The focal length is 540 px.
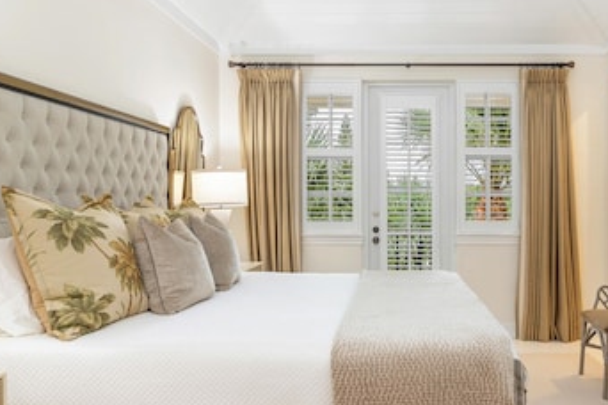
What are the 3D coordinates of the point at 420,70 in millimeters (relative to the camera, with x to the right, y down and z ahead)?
(1069, -1197, 4823)

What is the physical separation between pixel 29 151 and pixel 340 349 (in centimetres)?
173

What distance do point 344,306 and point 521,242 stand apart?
108 inches

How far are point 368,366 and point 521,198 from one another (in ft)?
11.2

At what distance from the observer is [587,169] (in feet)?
14.8

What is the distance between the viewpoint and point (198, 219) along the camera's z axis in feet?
10.4

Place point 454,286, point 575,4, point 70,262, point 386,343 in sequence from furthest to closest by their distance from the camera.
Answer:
point 575,4
point 454,286
point 70,262
point 386,343

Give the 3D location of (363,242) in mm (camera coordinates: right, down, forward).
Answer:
(565, 369, 4922)

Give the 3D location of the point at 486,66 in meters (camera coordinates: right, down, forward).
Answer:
(1.64, -1.22, 4.68)

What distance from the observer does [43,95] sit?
2.72 m

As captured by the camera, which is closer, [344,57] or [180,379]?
[180,379]

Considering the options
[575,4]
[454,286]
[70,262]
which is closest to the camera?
[70,262]

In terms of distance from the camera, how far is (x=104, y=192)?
3.23 m

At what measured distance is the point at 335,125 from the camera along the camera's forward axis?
4958mm

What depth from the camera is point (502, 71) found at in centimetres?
467

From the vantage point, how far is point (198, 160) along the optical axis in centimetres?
445

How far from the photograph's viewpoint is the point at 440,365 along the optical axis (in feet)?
5.49

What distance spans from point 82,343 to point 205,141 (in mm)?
2963

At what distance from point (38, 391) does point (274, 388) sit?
2.48 feet

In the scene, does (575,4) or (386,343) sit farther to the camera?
(575,4)

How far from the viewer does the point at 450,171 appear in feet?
15.8

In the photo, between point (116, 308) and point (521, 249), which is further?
point (521, 249)

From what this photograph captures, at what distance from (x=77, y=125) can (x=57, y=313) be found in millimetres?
1229
